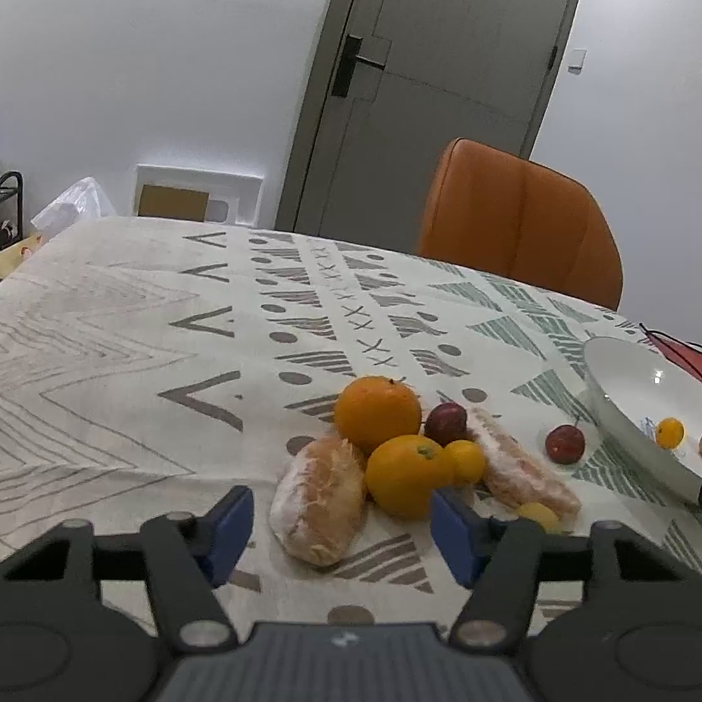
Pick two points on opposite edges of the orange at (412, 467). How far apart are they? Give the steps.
Actual size ≈ 3.7 cm
Edges: (381, 508), (433, 441)
Apparent size = √((433 - 381)² + (508 - 441)²) = 85 px
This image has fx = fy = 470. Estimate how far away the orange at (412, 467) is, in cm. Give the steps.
Depth = focal length × actual size / apparent size = 470 × 3.7 / 85 = 20.5 cm
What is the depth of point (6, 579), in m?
0.06
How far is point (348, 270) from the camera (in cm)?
43.8
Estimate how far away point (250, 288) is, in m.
0.35
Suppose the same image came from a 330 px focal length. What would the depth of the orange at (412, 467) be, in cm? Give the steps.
Depth = focal length × actual size / apparent size = 330 × 3.7 / 85 = 14.4 cm
